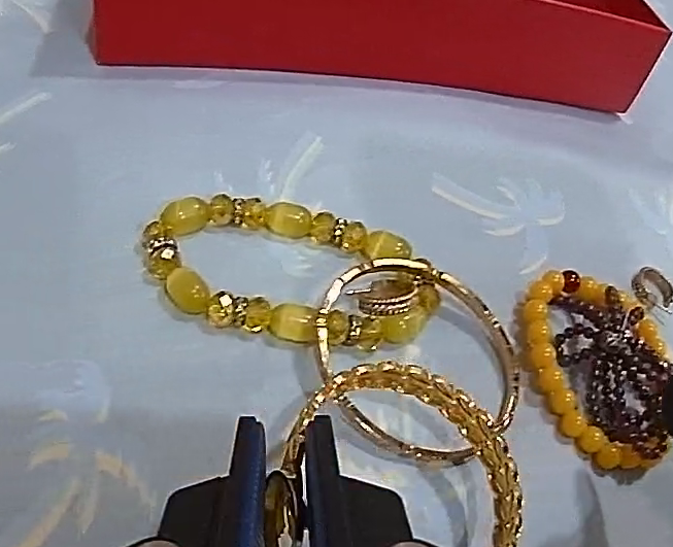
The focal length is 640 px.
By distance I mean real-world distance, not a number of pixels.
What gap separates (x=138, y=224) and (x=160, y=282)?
0.02m

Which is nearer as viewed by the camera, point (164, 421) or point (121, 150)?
point (164, 421)

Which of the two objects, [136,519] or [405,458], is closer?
[136,519]

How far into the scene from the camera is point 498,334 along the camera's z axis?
18.2 cm

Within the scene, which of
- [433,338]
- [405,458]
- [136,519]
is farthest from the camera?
[433,338]

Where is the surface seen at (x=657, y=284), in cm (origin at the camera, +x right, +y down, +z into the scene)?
(11.8, 0.4, 21.3)

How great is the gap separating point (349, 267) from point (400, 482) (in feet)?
0.22

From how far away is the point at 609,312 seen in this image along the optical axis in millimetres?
188

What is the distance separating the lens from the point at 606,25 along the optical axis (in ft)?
0.76

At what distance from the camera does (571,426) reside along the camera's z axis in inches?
6.57

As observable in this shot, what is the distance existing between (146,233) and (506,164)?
5.25 inches

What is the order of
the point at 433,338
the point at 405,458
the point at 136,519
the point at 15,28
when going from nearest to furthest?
the point at 136,519
the point at 405,458
the point at 433,338
the point at 15,28

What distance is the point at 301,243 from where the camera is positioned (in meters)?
0.19

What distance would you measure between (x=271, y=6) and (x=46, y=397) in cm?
15.1

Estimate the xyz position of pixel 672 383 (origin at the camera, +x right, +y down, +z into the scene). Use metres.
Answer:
(0.084, 0.027, 0.141)

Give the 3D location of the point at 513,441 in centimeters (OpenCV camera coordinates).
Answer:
(4.9, 4.6, 16.6)

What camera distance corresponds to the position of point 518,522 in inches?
5.56

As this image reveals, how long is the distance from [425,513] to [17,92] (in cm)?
19.5

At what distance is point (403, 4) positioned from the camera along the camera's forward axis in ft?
0.71

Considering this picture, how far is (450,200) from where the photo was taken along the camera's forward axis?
0.704 feet

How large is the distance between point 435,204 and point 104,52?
13.3 cm

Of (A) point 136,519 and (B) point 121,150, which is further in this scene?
(B) point 121,150

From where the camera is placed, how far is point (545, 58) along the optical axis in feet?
0.80
